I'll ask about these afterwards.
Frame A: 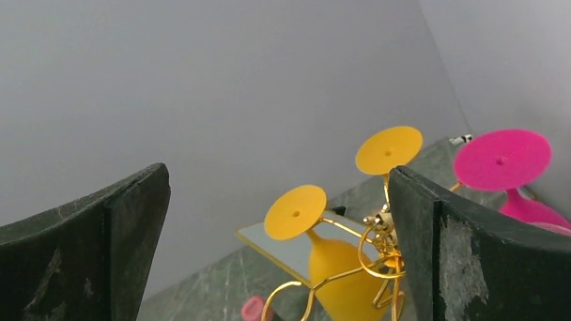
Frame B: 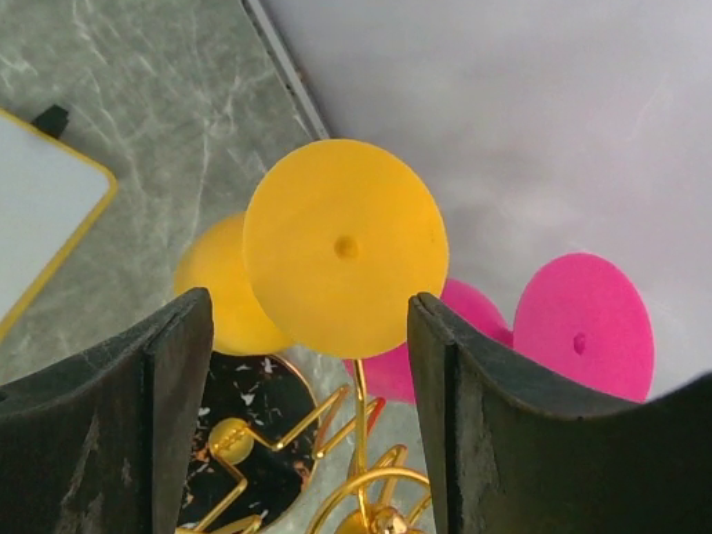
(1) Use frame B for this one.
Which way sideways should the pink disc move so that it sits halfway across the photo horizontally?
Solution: Left
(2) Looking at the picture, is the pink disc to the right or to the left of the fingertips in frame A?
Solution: Right
